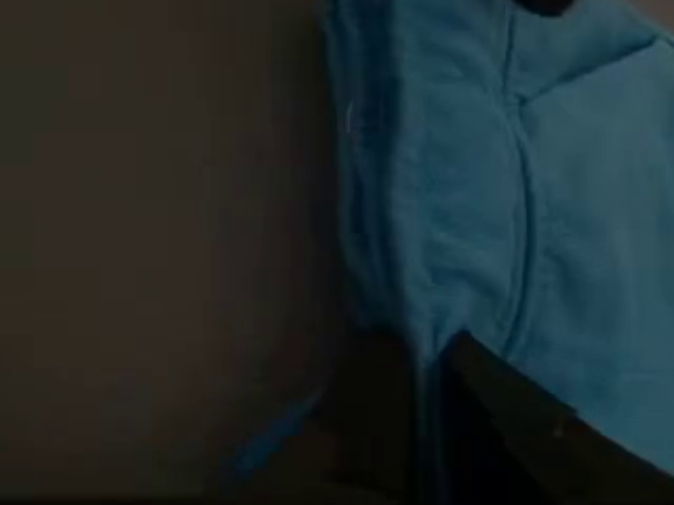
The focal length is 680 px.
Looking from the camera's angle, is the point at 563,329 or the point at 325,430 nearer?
the point at 325,430

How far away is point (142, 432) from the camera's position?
10.3 centimetres

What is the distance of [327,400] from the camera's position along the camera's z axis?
8.1cm

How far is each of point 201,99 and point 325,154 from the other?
0.087ft

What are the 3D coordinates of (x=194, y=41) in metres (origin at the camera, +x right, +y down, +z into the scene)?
(-0.027, -0.040, 0.130)

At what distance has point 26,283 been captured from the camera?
10.1cm

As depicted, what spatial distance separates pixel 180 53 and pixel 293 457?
8.6cm

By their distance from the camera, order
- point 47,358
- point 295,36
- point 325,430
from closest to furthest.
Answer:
point 325,430
point 47,358
point 295,36

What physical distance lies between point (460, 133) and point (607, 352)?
5.6cm

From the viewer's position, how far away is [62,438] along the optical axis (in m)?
0.10

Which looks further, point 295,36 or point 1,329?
point 295,36

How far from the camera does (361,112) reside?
11.9 cm

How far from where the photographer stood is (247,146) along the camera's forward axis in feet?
0.42

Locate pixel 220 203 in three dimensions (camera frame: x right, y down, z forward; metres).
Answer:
(-0.020, -0.009, 0.122)

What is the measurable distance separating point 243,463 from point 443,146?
0.06 metres

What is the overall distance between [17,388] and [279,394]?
40mm

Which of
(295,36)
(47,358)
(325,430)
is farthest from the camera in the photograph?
(295,36)

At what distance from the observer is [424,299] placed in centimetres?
10.7

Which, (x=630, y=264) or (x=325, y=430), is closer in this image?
(x=325, y=430)

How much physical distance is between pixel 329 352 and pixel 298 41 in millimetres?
66

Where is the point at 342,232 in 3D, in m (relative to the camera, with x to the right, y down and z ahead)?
(0.001, -0.003, 0.116)

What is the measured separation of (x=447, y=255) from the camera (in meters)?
0.11

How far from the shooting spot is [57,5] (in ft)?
0.39
